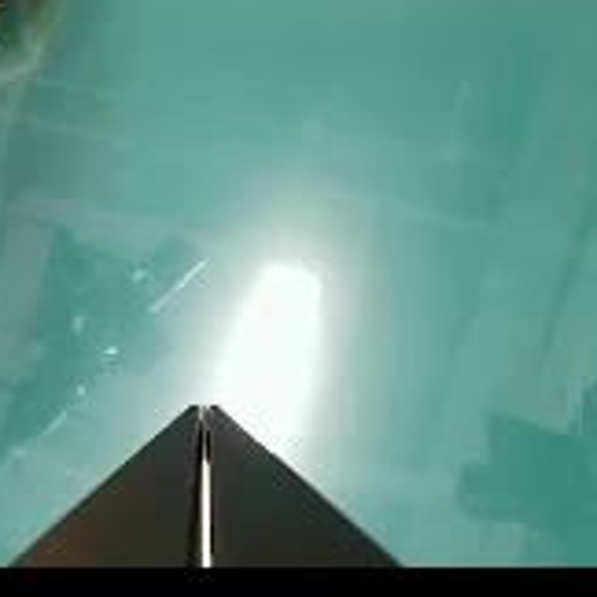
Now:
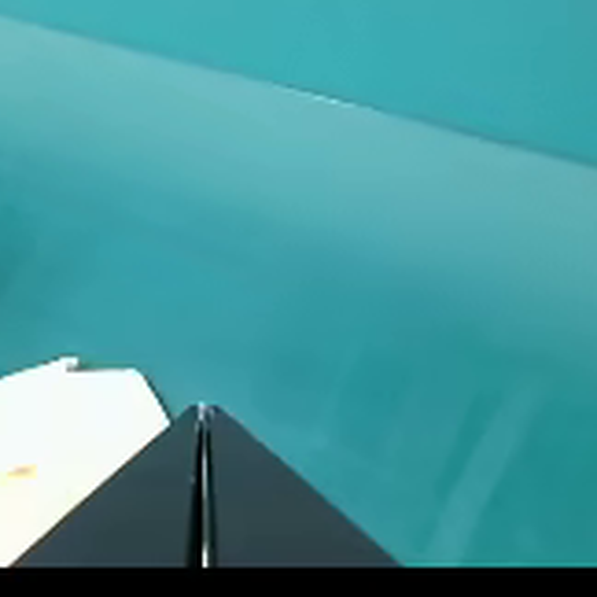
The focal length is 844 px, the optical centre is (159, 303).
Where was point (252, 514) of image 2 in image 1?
on the gripper
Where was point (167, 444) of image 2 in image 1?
on the gripper
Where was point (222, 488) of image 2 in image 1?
on the gripper
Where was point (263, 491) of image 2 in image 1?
on the gripper
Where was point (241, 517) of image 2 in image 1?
on the gripper
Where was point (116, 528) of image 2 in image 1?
on the gripper
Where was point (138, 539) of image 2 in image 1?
on the gripper
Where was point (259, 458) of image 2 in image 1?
on the gripper
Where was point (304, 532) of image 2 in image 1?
on the gripper
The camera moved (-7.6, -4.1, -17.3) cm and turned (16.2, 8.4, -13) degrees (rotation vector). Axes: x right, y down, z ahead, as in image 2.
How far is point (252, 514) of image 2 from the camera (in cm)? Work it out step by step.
Match in image 1: it moves with the camera, so can't triangulate
Estimated depth ~ 11.7 cm
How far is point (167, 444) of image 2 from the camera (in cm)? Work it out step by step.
Match in image 1: it moves with the camera, so can't triangulate
Estimated depth ~ 14.6 cm
